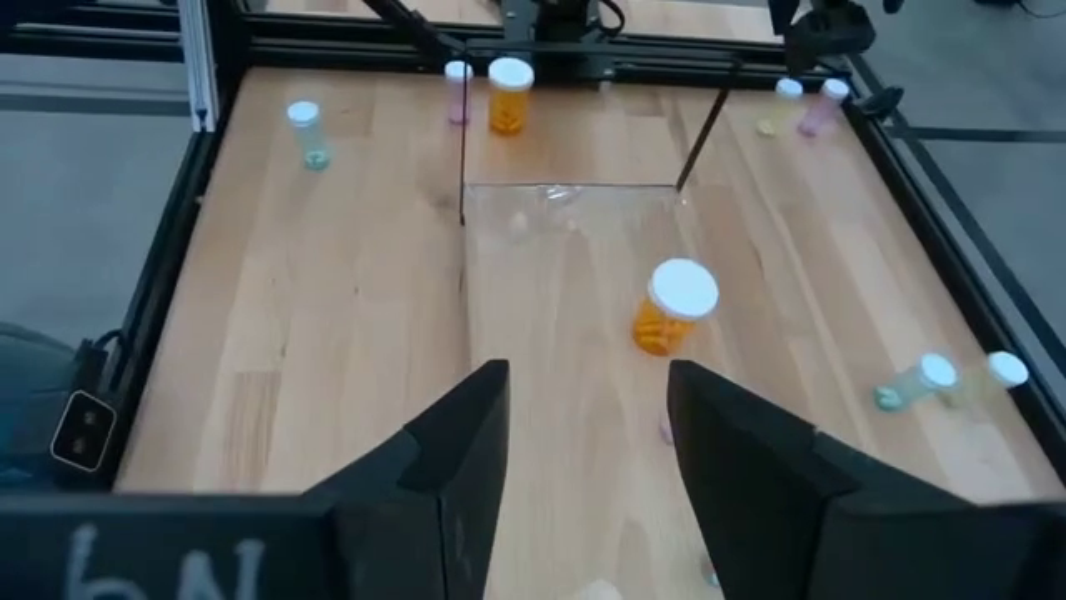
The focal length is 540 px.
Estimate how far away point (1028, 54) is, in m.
2.562
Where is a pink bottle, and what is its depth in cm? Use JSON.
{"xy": [820, 115], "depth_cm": 62.1}
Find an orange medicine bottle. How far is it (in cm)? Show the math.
Position in the image: (678, 300)
Edges: (646, 294), (697, 319)
Apparent size = √((697 - 646)² + (319 - 294)²) = 57 px
Real size ≈ 3.7 cm
Distance from the camera = focal length · real size / apparent size = 540 · 3.7 / 57 = 35.1 cm
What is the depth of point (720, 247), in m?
0.532
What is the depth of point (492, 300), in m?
0.416
